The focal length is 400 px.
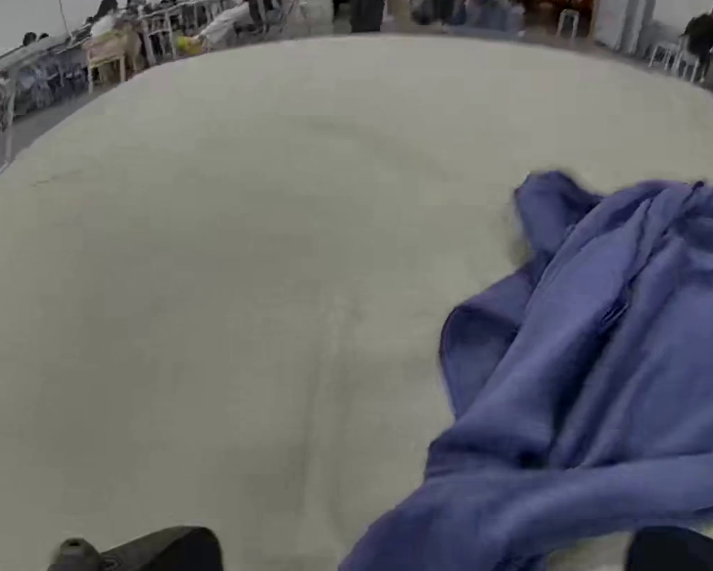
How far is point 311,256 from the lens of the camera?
283mm

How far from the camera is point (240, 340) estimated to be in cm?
23.2

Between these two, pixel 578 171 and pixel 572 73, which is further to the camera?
pixel 572 73

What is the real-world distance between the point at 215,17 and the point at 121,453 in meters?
5.382

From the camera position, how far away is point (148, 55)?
4268mm

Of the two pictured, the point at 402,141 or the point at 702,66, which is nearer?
the point at 402,141

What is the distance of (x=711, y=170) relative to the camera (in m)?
0.399

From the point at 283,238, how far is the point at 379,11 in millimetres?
4224

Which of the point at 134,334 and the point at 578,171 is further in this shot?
the point at 578,171

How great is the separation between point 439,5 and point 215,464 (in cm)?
632.4

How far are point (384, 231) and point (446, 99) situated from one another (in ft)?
1.175

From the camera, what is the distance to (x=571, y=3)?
5324mm

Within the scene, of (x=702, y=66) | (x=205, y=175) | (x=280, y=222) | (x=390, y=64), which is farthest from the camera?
(x=702, y=66)

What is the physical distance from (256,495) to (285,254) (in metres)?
0.170

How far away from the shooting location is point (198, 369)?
22.0 centimetres

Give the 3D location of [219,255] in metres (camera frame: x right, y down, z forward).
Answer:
(-0.104, -0.024, 0.296)

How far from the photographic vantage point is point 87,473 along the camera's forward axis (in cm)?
17.7

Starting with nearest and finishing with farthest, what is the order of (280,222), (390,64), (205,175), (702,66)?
(280,222), (205,175), (390,64), (702,66)

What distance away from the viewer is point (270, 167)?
0.399m

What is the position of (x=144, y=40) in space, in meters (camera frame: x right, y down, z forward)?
(-2.767, -3.149, 4.110)

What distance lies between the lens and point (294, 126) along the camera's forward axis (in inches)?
19.16

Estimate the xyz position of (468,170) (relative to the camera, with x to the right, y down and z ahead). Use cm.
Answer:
(10.4, -11.3, 36.5)

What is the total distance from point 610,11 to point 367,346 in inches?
288.32
